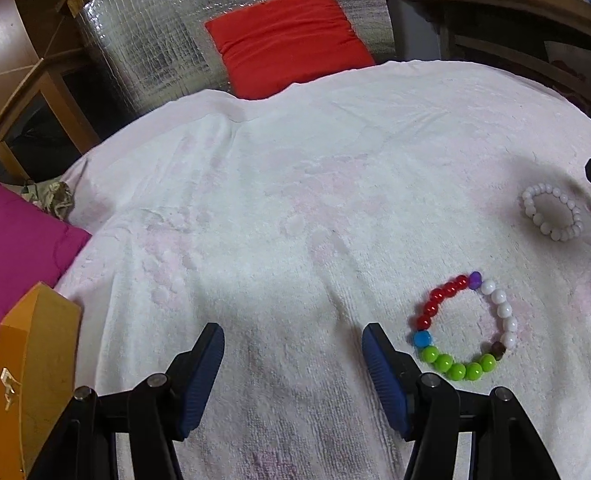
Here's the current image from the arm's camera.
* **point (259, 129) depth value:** 0.383 meters.
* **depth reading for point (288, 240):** 0.202 meters.
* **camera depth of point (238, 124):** 0.420 meters.
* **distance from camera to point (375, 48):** 0.743 meters.
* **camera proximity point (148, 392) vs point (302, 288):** Point (148, 392).
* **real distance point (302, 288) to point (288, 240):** 0.045 meters.
